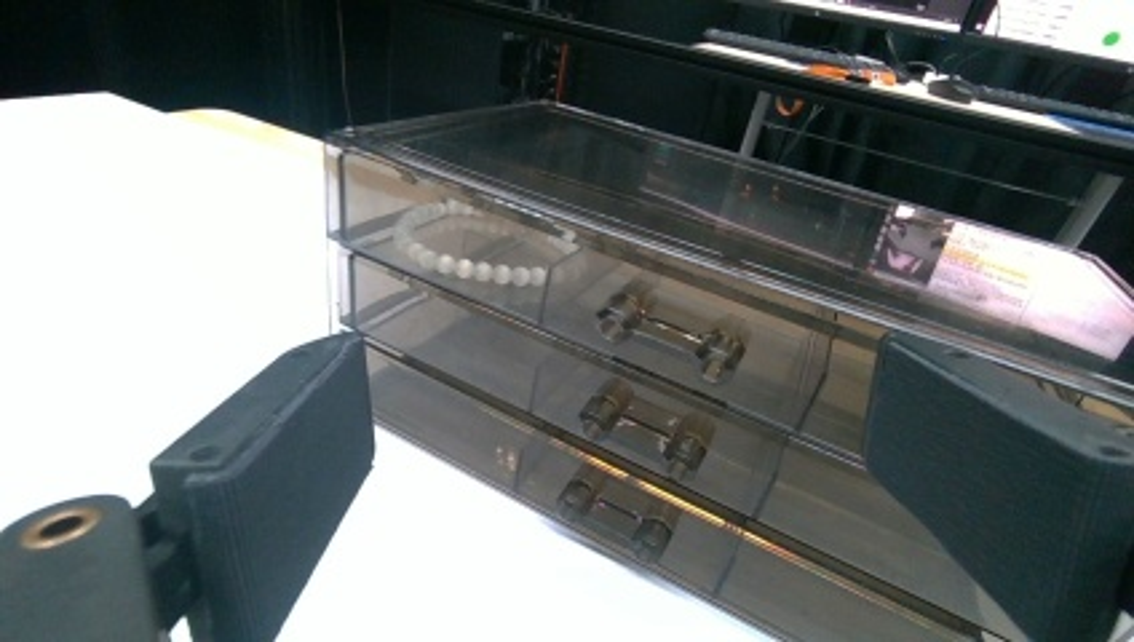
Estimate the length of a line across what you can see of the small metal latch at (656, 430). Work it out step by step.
Actual size ≈ 3.5 cm
Edges: (589, 400), (706, 453)
Size in the image = √((706 − 589)² + (453 − 400)²) = 128 px
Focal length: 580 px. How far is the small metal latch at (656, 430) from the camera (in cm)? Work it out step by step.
Depth = focal length × actual size / size in the image = 580 × 3.5 / 128 = 15.9 cm
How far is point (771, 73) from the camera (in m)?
1.00
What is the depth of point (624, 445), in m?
0.17
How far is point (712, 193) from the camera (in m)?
0.24
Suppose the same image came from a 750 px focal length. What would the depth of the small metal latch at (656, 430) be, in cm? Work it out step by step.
Depth = focal length × actual size / size in the image = 750 × 3.5 / 128 = 20.5 cm
